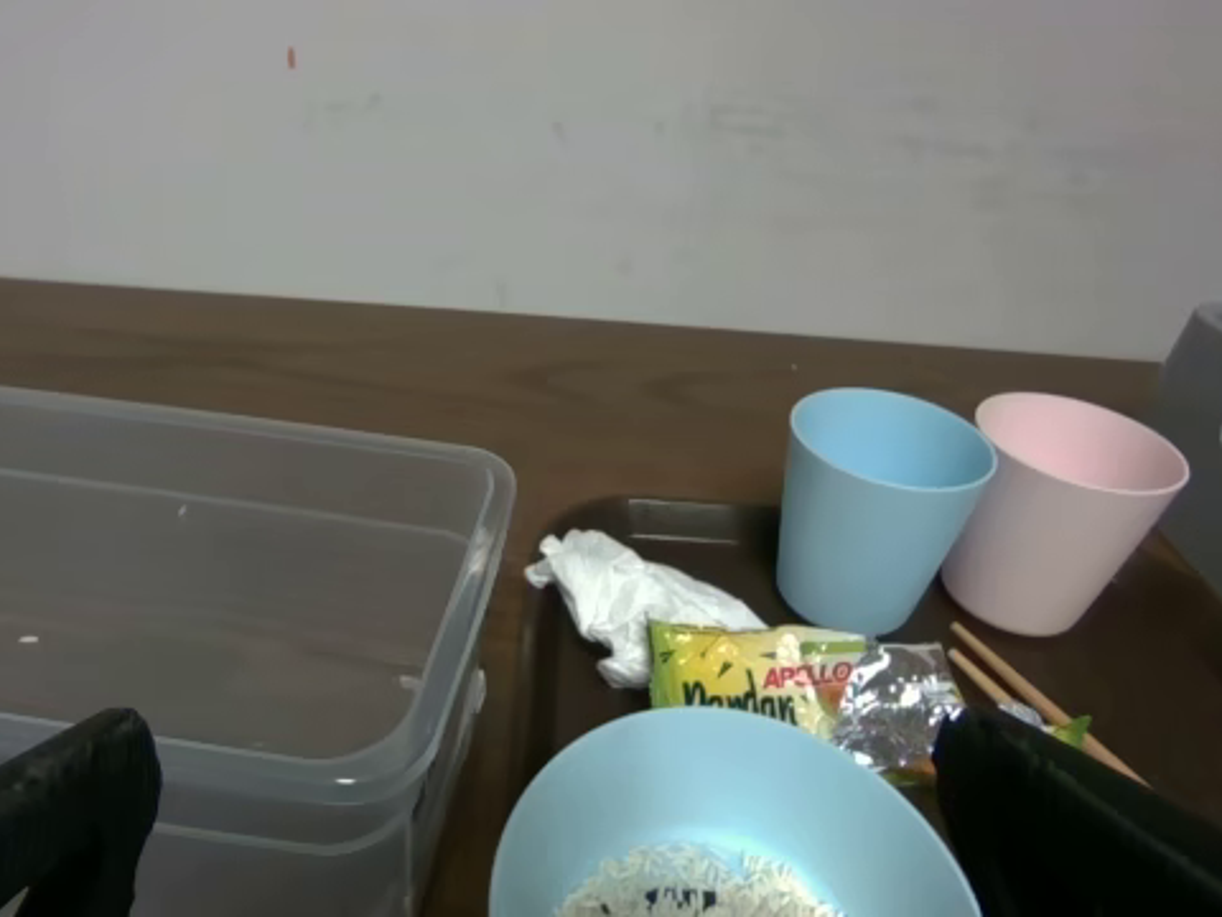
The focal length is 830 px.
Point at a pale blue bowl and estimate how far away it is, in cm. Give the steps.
Position in the image: (714, 778)
Endpoints: (512, 812), (915, 812)
Apparent size = 915 - 512 = 403 px
Actual size: about 10.8 cm
Depth = focal length * actual size / apparent size = 830 * 10.8 / 403 = 22.2 cm
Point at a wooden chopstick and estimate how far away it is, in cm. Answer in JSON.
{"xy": [996, 663], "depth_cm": 32.6}
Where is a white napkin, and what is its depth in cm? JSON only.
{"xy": [625, 589], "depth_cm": 31.8}
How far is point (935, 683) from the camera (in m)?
0.300
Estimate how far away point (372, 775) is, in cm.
17.0
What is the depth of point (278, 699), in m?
0.299
